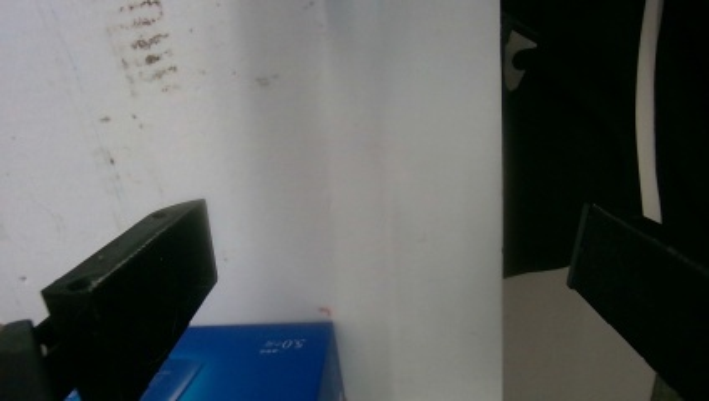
Between the surface at (408, 17) and the surface at (459, 254), the one that comes first in depth is the surface at (408, 17).
The segment joining the surface at (301, 373) and the surface at (646, 321) has a length of 23 centimetres.
In camera coordinates, the surface at (467, 131) has a depth of 26 centimetres.
